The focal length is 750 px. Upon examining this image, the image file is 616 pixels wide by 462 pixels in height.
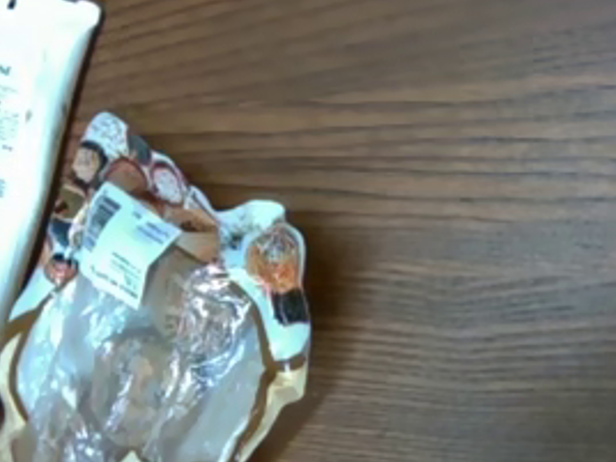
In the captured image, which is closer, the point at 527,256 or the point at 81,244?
the point at 527,256

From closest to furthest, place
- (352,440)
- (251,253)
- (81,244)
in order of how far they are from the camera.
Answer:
1. (251,253)
2. (352,440)
3. (81,244)

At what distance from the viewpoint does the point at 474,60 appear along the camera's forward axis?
0.284 metres

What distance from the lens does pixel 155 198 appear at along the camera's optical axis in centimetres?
30.4

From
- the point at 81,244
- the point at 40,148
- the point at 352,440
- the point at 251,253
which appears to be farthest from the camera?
the point at 40,148

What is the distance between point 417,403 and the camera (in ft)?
0.931

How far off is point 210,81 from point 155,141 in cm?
3.7

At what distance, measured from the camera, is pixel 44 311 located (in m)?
0.323

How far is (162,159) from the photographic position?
0.308 metres

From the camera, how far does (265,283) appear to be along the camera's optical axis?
0.265 m

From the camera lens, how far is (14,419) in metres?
0.332

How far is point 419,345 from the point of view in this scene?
28.5 centimetres

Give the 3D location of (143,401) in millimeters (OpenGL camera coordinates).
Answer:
(-66, -69, -296)

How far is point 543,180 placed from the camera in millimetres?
272

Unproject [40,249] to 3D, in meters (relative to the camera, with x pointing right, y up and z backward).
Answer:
(-0.127, -0.009, -0.353)

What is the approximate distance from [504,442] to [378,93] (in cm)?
14.2

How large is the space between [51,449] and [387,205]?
18.0cm

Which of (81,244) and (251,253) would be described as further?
(81,244)

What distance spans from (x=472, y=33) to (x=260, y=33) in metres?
0.088

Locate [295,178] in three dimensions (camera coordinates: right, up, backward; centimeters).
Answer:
(-0.5, 2.1, -30.9)

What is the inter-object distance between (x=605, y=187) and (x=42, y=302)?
23.4 cm

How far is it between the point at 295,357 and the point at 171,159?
0.113 meters

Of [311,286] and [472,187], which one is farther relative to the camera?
[311,286]
